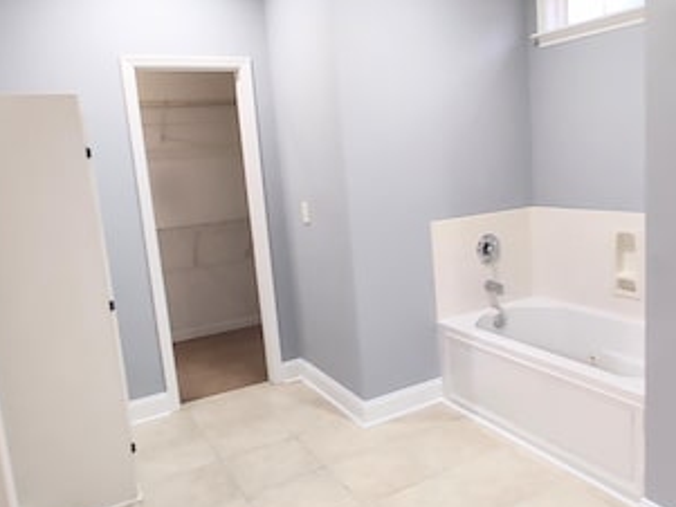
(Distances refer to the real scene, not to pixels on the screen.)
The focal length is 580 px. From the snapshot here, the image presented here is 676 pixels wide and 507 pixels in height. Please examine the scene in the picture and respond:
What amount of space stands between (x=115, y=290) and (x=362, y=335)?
144 centimetres

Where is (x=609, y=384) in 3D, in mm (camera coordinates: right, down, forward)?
(1116, 537, 2245)

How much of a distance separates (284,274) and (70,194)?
5.34ft

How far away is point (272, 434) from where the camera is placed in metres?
3.19

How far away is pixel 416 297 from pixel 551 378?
932mm

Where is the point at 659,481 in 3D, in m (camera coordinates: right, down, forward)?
(1.17, 0.83, 1.97)

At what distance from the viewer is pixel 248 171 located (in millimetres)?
3718

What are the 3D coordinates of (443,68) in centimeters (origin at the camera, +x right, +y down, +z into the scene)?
(59, -101, 311)

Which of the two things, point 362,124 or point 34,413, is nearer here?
point 34,413

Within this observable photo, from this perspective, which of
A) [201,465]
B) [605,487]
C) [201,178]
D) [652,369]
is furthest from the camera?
[201,178]

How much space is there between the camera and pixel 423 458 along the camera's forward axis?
2752 millimetres

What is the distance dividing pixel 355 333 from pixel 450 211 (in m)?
0.87

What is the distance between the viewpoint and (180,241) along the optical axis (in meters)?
5.11

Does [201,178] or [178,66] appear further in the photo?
[201,178]

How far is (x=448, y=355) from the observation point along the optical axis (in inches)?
129

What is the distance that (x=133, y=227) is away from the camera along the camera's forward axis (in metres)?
3.47

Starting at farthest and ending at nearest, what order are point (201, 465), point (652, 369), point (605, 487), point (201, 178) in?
point (201, 178)
point (201, 465)
point (605, 487)
point (652, 369)

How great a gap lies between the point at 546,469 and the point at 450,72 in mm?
2093

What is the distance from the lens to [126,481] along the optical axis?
2.66 meters

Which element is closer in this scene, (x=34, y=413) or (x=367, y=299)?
(x=34, y=413)

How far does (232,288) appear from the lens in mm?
5335

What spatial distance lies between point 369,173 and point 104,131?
1.49m

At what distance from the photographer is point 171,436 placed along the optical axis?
3.32 metres
